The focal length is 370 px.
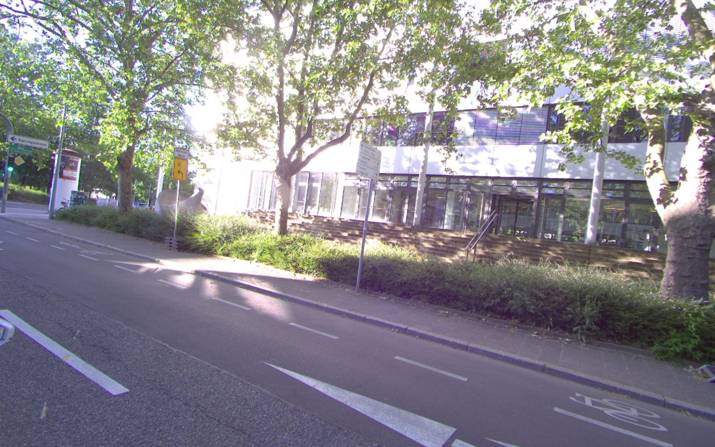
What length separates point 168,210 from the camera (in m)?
15.5

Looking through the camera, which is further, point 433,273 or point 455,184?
point 455,184

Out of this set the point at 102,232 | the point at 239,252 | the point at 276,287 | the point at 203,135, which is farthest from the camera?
the point at 203,135

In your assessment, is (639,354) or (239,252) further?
(239,252)

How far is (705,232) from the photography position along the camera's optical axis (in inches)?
256

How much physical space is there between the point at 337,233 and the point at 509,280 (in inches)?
461

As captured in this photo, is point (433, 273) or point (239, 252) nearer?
point (433, 273)

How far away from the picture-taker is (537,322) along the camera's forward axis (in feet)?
24.2

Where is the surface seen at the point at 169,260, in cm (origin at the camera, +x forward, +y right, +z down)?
(1080, -556, 77)

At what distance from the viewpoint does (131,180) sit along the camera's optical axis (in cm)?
1726

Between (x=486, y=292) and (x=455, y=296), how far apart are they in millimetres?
689

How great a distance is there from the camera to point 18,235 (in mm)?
12717

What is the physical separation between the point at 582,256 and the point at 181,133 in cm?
1900

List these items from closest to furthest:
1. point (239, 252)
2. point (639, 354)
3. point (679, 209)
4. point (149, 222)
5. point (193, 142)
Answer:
point (639, 354) < point (679, 209) < point (239, 252) < point (149, 222) < point (193, 142)

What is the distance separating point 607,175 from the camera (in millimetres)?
17583

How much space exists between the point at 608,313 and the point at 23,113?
1977 inches

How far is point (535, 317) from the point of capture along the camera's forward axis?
292 inches

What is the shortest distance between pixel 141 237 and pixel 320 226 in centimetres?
847

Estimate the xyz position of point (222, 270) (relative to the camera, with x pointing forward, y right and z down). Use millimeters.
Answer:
(10184, -3776, 981)

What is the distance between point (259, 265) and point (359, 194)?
47.7ft

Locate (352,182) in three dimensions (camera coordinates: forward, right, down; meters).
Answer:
(26.42, -0.50, -3.52)

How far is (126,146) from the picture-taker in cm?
1694

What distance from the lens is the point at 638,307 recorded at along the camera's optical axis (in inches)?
261
